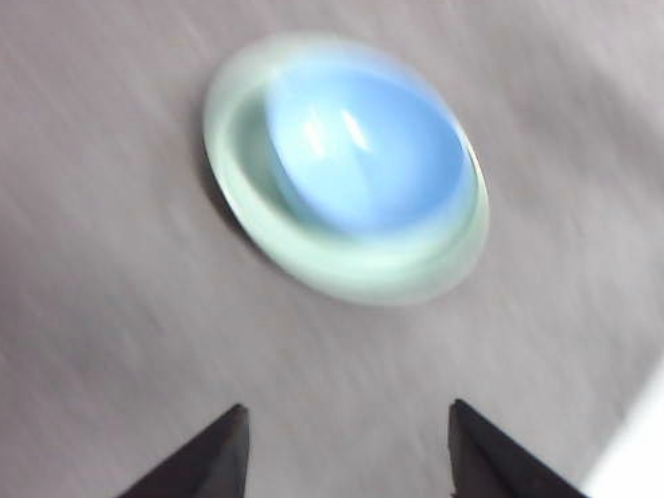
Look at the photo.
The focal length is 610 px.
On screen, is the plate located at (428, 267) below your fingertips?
no

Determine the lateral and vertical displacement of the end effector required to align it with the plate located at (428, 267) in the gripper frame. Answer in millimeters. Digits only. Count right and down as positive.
(55, 77)

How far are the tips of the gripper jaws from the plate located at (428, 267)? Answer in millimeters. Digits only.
320

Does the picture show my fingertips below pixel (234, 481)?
no

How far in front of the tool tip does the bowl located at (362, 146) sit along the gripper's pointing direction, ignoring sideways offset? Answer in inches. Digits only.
13.8

